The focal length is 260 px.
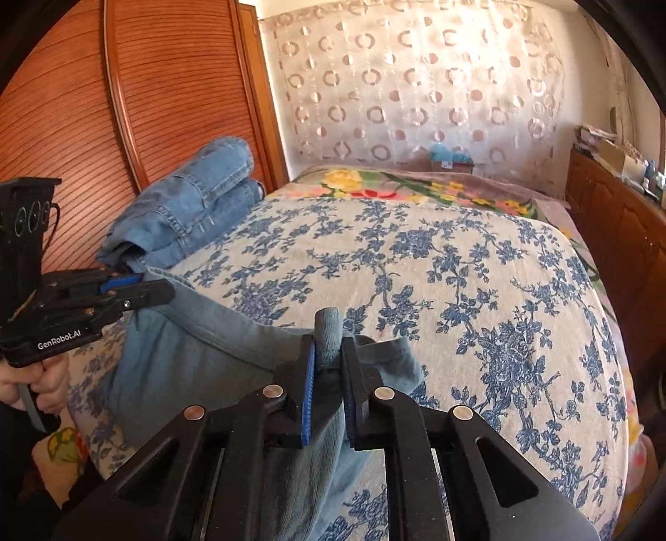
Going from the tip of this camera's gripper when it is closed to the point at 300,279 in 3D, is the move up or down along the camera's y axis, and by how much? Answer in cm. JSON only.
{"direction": "up", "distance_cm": 3.3}

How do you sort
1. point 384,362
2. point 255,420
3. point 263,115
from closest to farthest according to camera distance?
point 255,420, point 384,362, point 263,115

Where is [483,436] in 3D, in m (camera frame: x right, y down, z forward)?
(0.044, 0.045, 0.051)

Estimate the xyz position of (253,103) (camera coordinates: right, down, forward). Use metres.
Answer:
(-0.376, -0.890, 1.068)

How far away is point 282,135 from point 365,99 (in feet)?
2.80

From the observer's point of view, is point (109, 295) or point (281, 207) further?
point (281, 207)

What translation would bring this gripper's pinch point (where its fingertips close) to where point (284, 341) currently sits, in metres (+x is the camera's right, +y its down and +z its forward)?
(-0.028, 0.006, 0.033)

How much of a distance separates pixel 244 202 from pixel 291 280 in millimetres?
213

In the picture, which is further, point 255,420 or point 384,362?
point 384,362

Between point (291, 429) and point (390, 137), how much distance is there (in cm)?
208.9

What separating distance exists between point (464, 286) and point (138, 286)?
10.80 inches

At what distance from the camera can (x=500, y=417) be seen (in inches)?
4.70

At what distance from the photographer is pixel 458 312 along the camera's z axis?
195 mm

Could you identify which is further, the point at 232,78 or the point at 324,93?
the point at 324,93

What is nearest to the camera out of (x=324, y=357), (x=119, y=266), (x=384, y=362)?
(x=324, y=357)

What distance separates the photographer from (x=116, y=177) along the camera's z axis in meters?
0.62

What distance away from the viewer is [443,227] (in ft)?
0.98

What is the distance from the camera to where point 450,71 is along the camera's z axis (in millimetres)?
1216

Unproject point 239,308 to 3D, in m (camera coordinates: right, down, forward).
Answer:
(-0.085, 0.032, 0.241)

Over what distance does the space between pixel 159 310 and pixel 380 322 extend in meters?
0.18

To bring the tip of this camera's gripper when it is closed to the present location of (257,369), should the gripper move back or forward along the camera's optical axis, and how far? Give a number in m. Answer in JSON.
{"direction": "forward", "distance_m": 0.027}

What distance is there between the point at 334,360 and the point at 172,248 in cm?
30.7

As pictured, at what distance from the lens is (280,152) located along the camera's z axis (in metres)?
2.10

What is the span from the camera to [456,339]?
176 millimetres

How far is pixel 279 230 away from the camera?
355 millimetres

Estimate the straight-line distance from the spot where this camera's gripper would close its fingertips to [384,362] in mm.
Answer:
40

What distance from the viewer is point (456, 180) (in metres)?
1.08
